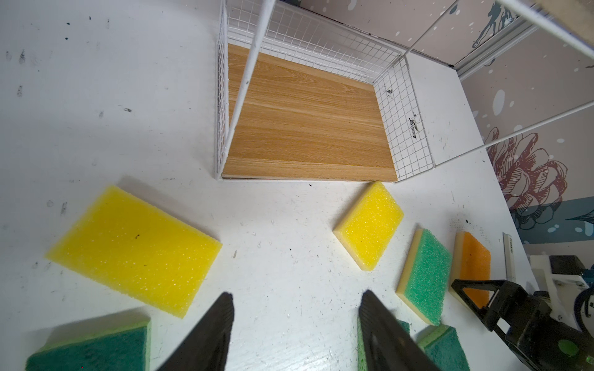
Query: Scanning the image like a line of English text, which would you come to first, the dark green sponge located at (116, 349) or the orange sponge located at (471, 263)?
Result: The dark green sponge.
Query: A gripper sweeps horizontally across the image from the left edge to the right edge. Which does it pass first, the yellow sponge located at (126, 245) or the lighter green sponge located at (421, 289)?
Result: The yellow sponge.
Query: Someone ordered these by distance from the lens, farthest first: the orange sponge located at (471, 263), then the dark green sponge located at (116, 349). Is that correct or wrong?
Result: Correct.
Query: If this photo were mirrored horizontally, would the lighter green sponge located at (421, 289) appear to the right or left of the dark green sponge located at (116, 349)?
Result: Left.
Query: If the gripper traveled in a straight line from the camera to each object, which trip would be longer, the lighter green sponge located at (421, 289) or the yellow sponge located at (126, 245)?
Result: The lighter green sponge.
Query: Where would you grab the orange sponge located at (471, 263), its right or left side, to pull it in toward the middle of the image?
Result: Left.
